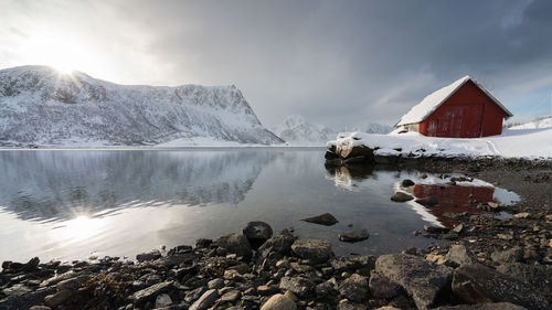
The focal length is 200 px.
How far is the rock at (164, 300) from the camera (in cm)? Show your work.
Edges: (155, 301), (172, 301)
Physical size ≈ 35.5 cm
Size in pixels = 172 − 155 = 17 px
Depth = focal length × physical size ÷ size in pixels = 200 × 35.5 ÷ 17 = 417.6 cm
